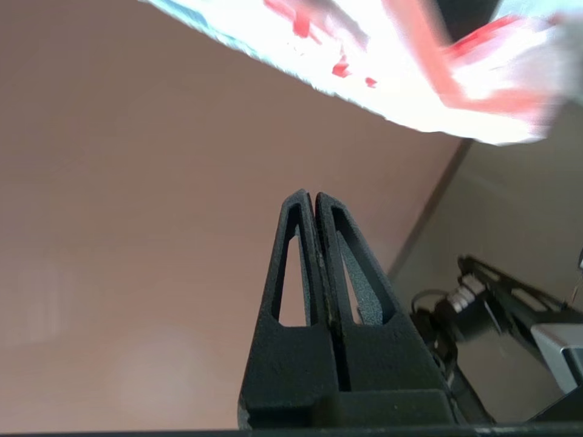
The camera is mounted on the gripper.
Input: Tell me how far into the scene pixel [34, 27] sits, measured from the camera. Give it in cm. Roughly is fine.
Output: ~71 cm
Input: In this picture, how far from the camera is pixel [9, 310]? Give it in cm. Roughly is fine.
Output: ~85 cm
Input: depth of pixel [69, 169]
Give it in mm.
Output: ~784 mm
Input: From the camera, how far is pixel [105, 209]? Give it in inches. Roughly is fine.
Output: ~32 in
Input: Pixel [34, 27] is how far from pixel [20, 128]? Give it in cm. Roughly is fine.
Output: ~19 cm
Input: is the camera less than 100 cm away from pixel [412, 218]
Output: yes
